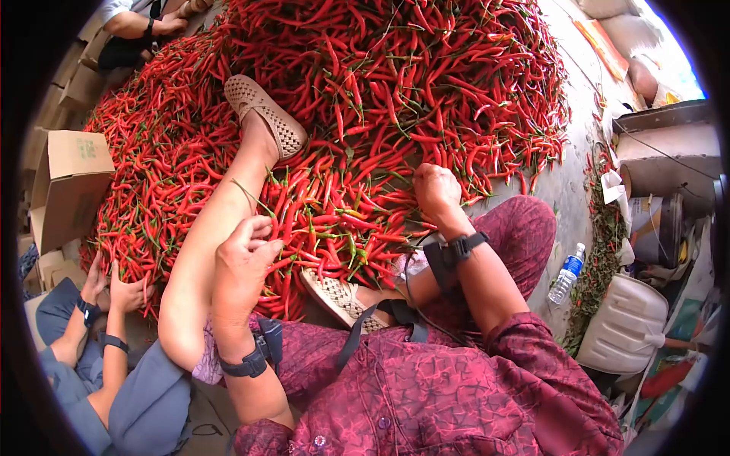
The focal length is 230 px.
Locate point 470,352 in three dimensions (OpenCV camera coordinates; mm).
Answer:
(108, 131, 221)

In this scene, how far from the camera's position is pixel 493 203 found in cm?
51.0

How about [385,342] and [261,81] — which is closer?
[385,342]

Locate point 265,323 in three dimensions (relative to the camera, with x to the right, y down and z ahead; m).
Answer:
(-0.152, 0.124, 0.287)

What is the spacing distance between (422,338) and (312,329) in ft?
0.645

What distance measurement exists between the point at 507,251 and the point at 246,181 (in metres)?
0.464

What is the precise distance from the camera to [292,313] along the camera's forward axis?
471 mm

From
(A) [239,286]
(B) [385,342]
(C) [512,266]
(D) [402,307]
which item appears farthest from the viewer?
(D) [402,307]

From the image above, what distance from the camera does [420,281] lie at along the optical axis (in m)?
0.459

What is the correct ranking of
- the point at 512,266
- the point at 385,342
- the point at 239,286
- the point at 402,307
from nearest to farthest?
the point at 239,286 < the point at 385,342 < the point at 512,266 < the point at 402,307

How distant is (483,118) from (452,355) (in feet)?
1.607

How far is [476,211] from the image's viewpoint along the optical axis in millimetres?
513

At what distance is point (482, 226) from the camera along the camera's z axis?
0.394 meters

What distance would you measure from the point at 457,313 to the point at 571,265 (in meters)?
0.467

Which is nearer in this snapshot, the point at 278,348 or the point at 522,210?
the point at 278,348

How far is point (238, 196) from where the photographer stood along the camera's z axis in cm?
34.3

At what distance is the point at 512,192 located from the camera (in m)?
0.511

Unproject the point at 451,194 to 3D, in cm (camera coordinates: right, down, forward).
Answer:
(13.5, -7.1, 38.5)

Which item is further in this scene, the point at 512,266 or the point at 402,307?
the point at 402,307

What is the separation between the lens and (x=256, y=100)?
1.174 feet

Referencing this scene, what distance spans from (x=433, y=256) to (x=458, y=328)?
143mm

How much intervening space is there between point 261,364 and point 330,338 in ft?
0.544

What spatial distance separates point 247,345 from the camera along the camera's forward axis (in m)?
0.232
